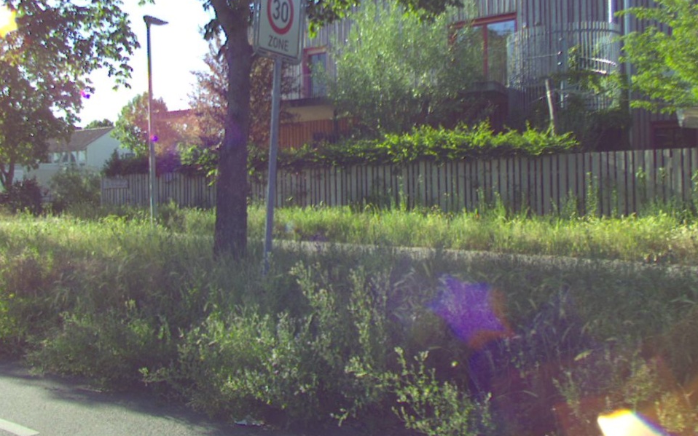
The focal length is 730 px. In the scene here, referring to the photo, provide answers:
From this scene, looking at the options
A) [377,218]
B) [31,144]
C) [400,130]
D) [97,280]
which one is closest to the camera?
[97,280]

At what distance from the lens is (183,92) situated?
2202 centimetres

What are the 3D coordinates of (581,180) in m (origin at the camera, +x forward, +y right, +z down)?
(15.71, 4.59, -0.77)

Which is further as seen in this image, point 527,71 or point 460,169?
point 527,71

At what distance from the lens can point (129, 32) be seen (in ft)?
49.7

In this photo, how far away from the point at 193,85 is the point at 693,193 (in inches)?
482

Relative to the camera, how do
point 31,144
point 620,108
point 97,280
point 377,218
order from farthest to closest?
1. point 31,144
2. point 620,108
3. point 377,218
4. point 97,280

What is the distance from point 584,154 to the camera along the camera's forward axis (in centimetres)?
1936

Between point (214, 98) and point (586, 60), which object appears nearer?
point (214, 98)

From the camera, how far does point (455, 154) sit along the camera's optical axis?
17076 mm

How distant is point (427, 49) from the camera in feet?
68.4

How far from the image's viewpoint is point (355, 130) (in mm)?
21903

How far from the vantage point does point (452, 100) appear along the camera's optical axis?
19266mm

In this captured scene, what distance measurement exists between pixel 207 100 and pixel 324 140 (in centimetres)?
385

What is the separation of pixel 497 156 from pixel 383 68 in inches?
214

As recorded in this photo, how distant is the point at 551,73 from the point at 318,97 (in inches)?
259

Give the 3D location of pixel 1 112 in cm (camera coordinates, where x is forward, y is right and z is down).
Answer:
(2786, -1419, -420)

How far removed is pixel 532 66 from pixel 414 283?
17824 mm

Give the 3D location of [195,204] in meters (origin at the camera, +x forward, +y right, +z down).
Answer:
(21.26, -4.56, -0.38)

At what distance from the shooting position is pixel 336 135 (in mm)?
22201

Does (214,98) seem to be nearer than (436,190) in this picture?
No

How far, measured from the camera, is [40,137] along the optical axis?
82.9 ft

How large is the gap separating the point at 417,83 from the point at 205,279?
1500 centimetres
